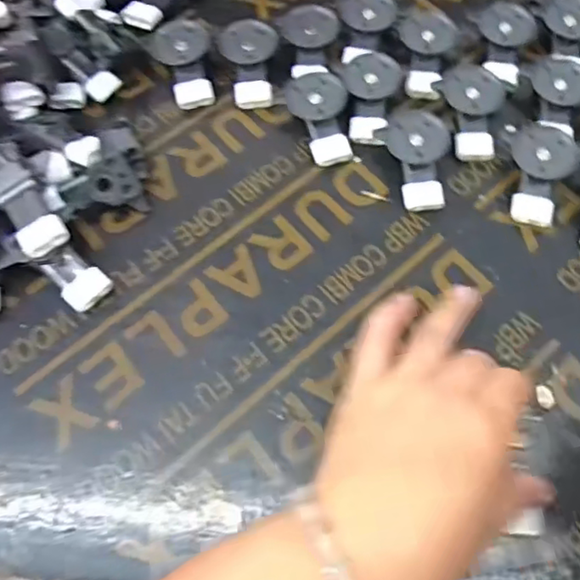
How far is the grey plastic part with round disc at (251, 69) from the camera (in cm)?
48.4
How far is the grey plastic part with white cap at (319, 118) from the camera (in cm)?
46.0
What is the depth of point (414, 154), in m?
0.427
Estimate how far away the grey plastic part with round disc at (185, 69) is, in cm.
48.3
